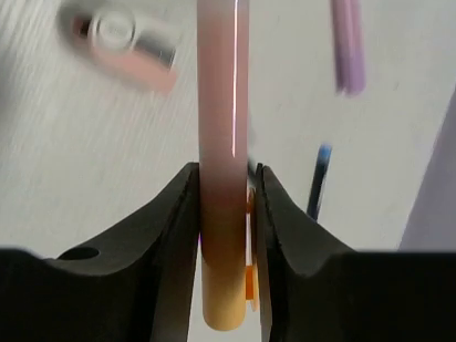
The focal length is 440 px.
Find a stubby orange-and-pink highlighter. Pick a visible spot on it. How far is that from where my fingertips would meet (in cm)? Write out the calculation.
Where the fingertips would meet: at (228, 172), depth ~ 14.9 cm
Stubby orange-and-pink highlighter: at (134, 62), depth ~ 23.1 cm
Forward = object depth - fingertip depth = 23.1 - 14.9 = 8.2 cm
Right of the fingertips ~ -5.4 cm
Down from the fingertips ~ -4.9 cm
Total distance = sqrt(forward**2 + right**2 + down**2) = sqrt(8.2**2 + (-5.4)**2 + (-4.9)**2) = 11.0 cm
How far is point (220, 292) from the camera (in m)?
0.13
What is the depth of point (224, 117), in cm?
12.1
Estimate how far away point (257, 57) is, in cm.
32.7
